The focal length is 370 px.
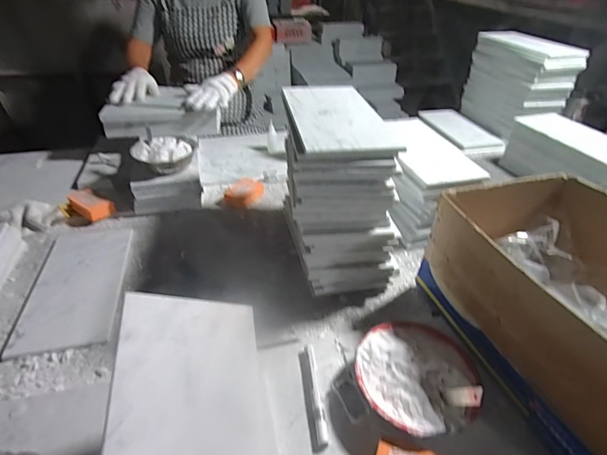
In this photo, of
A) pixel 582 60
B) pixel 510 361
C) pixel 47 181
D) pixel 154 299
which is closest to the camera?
pixel 154 299

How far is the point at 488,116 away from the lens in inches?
53.16

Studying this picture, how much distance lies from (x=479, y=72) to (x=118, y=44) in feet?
5.159

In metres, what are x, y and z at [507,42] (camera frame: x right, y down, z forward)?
(0.678, -0.615, 1.232)

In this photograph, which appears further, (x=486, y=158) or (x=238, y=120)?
(x=238, y=120)

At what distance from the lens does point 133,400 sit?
0.345 m

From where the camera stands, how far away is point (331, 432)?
487mm

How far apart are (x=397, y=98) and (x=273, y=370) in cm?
224.4

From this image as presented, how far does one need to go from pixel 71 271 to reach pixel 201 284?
0.848 ft

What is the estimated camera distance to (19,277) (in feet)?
2.343

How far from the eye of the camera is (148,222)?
2.877ft

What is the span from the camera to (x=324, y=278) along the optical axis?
0.662 metres

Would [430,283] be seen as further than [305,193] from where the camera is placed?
Yes

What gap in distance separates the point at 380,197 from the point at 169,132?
0.702m

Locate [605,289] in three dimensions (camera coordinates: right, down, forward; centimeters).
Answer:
(52.1, 10.7, 64.1)

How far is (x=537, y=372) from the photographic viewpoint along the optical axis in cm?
47.0

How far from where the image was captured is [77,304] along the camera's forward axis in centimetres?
65.9

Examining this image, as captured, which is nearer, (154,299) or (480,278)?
(154,299)

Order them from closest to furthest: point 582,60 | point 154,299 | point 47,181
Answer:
1. point 154,299
2. point 47,181
3. point 582,60

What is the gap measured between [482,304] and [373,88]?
215.5 centimetres

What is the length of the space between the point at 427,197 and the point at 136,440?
2.105ft

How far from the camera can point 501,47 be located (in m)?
1.262

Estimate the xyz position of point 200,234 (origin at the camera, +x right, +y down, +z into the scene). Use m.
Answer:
(-0.235, 0.017, 0.853)
